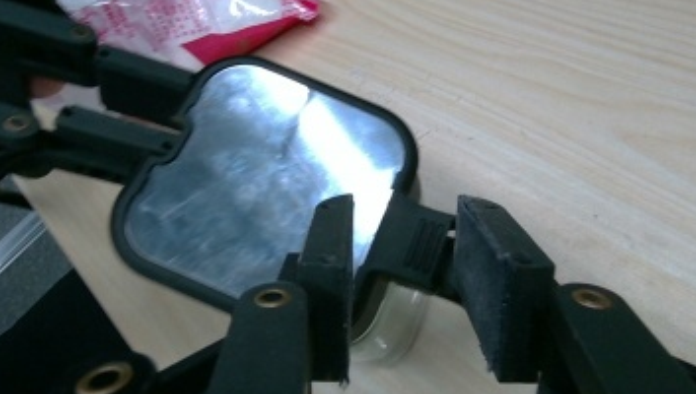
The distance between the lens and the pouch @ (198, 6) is 0.294 m.
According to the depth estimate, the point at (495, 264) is 0.077 m from the camera.
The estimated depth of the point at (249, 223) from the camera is 0.138 m.
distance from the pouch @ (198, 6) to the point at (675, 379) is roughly 0.319 m
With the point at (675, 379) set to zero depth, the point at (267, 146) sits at 0.092 m.
